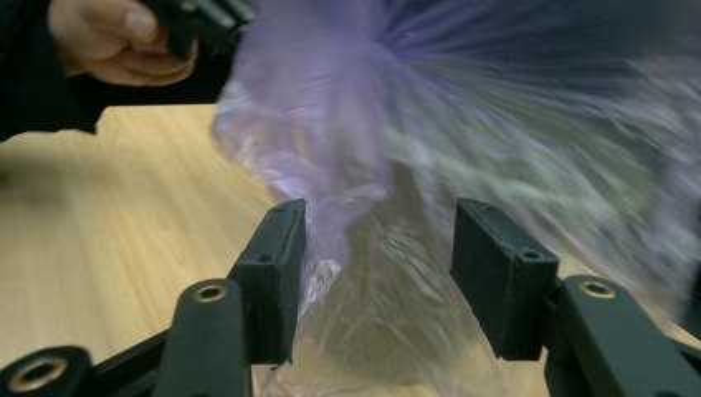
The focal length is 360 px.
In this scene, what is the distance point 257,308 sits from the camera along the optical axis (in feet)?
0.231

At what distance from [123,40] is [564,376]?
1.007 feet

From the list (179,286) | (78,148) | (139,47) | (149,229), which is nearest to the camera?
(139,47)

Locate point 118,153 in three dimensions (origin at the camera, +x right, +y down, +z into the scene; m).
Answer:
(-0.271, -0.053, 0.418)

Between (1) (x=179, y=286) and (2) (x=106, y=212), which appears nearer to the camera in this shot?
(1) (x=179, y=286)

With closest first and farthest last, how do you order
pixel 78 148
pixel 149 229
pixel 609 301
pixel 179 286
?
pixel 609 301
pixel 179 286
pixel 149 229
pixel 78 148

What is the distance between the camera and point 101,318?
0.842ft

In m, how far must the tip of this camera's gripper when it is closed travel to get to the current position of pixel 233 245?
0.268

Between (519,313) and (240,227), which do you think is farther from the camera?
(240,227)

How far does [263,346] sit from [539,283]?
56mm

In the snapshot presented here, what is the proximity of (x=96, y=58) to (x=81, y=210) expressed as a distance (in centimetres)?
14.8

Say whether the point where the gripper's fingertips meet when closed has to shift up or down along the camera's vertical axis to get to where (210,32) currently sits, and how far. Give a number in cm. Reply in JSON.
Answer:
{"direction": "up", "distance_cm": 11.0}

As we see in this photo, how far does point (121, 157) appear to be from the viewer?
1.353 ft

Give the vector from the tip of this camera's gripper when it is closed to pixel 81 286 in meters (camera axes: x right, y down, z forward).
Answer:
(-0.213, 0.061, 0.160)

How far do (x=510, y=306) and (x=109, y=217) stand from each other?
369mm

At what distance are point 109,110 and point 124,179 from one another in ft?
0.548

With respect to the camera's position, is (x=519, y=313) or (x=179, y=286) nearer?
(x=519, y=313)

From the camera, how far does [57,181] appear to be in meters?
0.355

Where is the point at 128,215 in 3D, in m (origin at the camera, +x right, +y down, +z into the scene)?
(-0.213, 0.017, 0.344)

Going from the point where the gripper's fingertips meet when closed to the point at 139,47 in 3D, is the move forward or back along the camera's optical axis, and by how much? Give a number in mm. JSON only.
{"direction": "forward", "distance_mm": 141}

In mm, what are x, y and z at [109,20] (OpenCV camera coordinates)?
(-156, -115, 232)

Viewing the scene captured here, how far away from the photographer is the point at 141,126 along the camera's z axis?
0.476 m

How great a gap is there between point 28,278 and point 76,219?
0.071m

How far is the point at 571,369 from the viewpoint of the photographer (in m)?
0.062

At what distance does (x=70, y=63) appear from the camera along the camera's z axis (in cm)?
27.7

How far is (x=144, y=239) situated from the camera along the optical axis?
326 mm

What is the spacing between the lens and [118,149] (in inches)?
16.61
